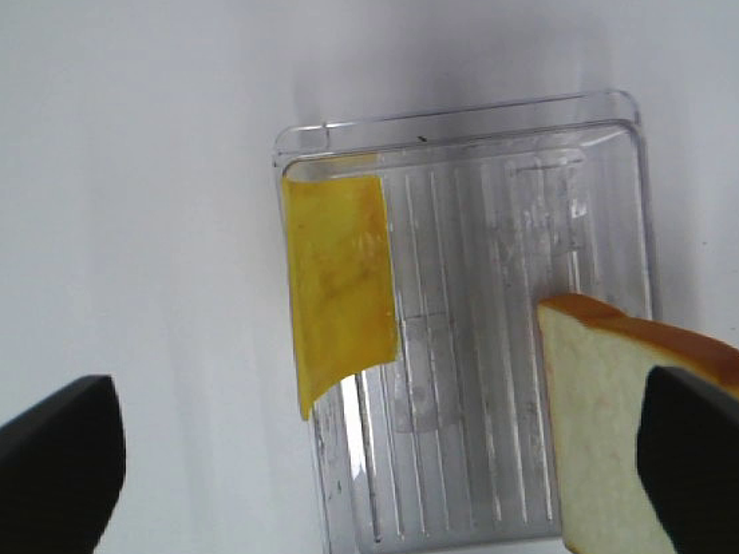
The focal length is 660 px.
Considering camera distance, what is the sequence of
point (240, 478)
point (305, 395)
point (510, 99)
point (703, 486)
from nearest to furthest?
point (703, 486), point (305, 395), point (510, 99), point (240, 478)

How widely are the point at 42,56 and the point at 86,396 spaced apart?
224 mm

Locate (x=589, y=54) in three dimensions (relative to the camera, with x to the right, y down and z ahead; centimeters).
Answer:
(9.3, -9.5, 27.6)

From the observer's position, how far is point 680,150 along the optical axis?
280mm

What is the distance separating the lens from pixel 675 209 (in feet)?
0.928

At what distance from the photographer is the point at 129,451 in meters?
0.300

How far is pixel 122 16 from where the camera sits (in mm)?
277

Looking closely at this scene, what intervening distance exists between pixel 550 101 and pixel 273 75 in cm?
11.9

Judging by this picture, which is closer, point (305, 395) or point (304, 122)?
point (305, 395)

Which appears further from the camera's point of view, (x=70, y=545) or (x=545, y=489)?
(x=545, y=489)

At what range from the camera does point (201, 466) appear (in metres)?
0.300

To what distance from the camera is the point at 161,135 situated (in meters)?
0.282

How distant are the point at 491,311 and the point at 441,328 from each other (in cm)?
2.4

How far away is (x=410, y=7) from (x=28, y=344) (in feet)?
0.719

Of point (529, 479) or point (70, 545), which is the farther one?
point (529, 479)

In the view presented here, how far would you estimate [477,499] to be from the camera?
0.983ft

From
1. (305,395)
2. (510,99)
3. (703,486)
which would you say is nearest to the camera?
(703,486)

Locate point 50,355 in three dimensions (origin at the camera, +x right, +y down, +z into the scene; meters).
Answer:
(-0.139, 0.034, 0.294)

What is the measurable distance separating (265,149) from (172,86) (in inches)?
1.86

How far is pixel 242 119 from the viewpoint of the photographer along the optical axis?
28.1cm

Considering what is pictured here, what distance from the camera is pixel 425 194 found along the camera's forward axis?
0.931 ft

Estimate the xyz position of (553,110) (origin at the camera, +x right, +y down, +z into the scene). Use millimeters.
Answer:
(79, -71, 279)

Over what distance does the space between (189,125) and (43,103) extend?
0.062 m
